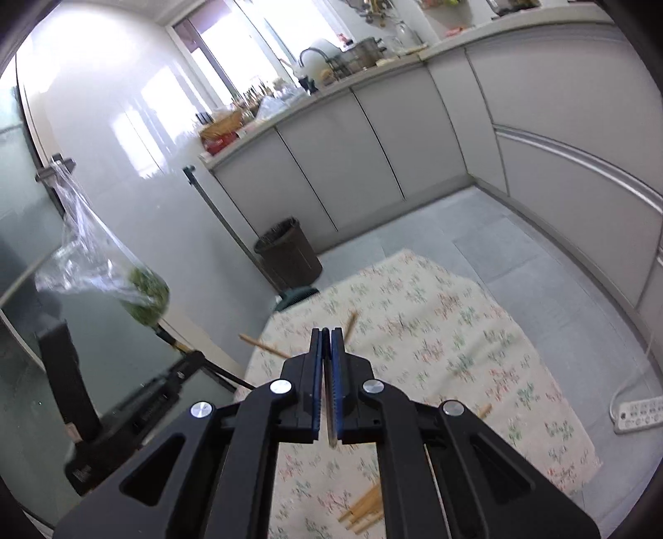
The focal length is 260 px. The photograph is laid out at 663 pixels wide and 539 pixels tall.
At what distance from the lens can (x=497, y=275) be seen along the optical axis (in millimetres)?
743

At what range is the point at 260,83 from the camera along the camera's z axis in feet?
4.563

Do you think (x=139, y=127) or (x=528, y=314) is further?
(x=139, y=127)

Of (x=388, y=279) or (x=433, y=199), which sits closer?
(x=388, y=279)

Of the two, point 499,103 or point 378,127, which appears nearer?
point 499,103

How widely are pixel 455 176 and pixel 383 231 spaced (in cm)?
51.8

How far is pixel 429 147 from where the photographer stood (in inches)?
43.39

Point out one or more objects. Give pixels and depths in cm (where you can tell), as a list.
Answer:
- cloth [435,353]: 41.0 cm
- white power strip [638,413]
- thin dark stick [332,419]

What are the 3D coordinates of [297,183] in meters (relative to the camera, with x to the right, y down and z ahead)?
(-0.148, -0.456, 1.219)

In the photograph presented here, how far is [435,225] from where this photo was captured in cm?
112.9

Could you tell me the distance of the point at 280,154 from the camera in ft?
3.700

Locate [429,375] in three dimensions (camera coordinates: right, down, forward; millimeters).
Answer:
(174, 169, 383)

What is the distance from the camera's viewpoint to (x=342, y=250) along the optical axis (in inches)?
54.46

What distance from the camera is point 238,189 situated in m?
1.220

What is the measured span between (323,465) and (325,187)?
1173 millimetres

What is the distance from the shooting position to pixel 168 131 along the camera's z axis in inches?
35.32

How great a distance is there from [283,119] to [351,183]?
0.466 m

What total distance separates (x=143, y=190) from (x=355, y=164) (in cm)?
94.7
